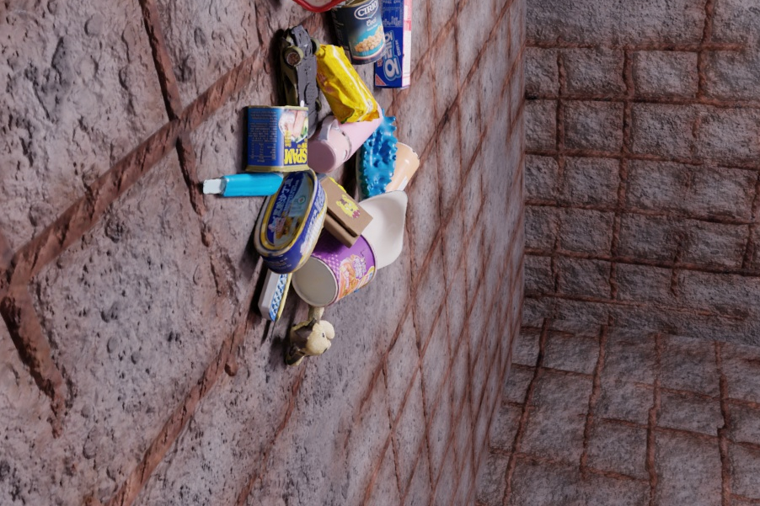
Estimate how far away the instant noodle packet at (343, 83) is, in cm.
113.3
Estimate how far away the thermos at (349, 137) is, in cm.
119.2
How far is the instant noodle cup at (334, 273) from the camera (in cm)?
115.4
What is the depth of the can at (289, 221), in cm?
103.7
